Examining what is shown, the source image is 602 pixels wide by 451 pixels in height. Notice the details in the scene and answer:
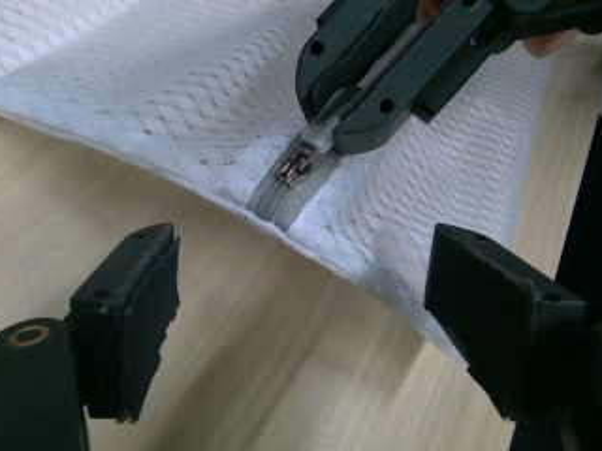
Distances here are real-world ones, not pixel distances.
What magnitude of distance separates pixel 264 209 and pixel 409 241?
6.2cm

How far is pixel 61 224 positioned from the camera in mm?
128

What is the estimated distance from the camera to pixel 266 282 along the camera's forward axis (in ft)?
0.472

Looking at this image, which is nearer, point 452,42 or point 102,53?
point 452,42

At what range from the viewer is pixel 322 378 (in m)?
0.136

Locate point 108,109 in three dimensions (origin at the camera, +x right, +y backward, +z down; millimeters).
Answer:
(-68, -138, -41)

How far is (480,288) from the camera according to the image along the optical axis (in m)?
0.085

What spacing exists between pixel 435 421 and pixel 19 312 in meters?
0.139

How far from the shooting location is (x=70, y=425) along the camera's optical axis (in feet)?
0.146

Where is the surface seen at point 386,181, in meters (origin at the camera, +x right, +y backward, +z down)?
(0.035, -0.171, -0.018)

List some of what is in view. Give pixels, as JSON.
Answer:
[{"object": "grey zipper", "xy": [283, 194]}]

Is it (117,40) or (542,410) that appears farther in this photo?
(117,40)

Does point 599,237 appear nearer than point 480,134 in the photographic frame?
No

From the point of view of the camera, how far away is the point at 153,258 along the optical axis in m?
0.078

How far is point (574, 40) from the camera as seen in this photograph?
0.281m

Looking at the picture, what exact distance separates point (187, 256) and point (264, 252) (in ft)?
0.091

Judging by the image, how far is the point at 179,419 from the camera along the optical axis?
11.8 cm

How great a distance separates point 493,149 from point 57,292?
0.651 feet
